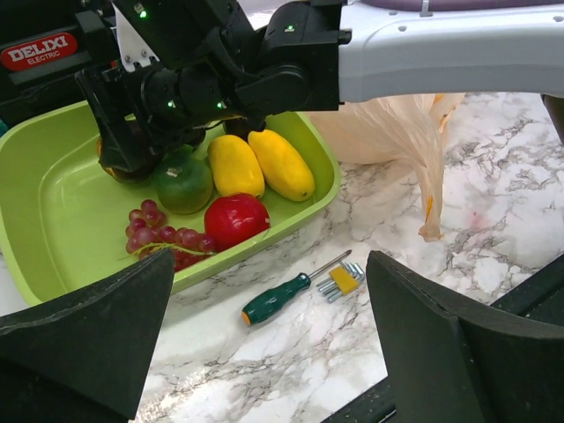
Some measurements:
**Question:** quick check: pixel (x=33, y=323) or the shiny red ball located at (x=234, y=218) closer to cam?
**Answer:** Pixel (x=33, y=323)

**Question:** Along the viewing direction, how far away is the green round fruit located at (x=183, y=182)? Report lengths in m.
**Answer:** About 0.410 meters

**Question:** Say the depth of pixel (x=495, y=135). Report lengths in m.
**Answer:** About 0.593 meters

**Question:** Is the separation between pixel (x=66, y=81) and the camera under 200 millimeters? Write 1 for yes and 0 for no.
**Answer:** 0

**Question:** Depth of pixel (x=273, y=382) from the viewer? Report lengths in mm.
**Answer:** About 354 millimeters

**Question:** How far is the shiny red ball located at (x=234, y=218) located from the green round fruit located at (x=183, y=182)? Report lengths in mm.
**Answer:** About 87 millimeters

